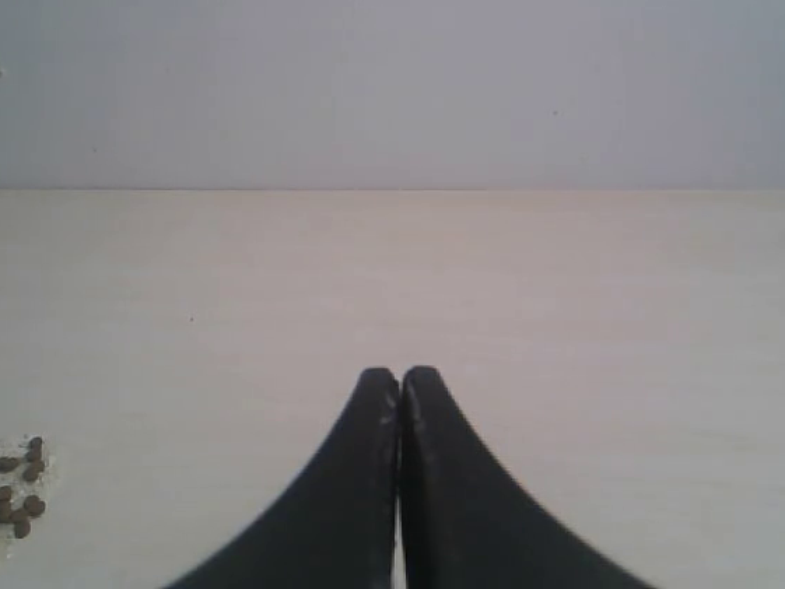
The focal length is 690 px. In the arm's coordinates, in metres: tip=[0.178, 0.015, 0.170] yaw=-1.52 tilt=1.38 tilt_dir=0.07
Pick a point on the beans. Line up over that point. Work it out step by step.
Beans: pixel (2, 498)
Spot straight below the gripper: below the picture
Error right in the picture ≈ -0.212 m
Error up in the picture ≈ 0.148 m
Picture right, in the arm's axes = (cos(yaw), sin(yaw)) = (cos(-1.52), sin(-1.52)) = (0.051, -0.999)
Picture up, in the arm's axes = (-sin(yaw), cos(yaw)) = (0.999, 0.051)
Move = error right * picture right + error up * picture up = -0.212 * (0.051, -0.999) + 0.148 * (0.999, 0.051) = (0.137, 0.219) m
Goal = tip + move = (0.178, 0.015) + (0.137, 0.219) = (0.315, 0.234) m
Distance to move = sqrt(0.137^2 + 0.219^2) = 0.258 m
Already lined up (within 0.02 m)? 0.258 >= 0.02, so no
